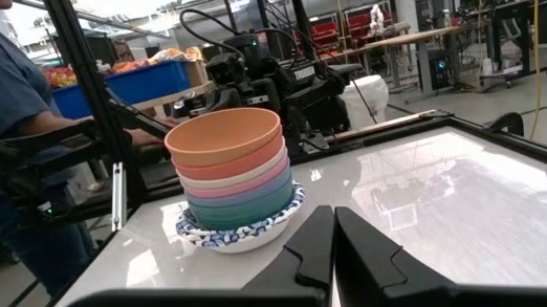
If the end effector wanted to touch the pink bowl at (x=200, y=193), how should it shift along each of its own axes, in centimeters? left by 13.2; down by 13.1; forward by 29.3
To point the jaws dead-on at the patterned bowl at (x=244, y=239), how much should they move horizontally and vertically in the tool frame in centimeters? left by 7.9; down by 19.4
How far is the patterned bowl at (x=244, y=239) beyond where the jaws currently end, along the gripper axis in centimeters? 28.6
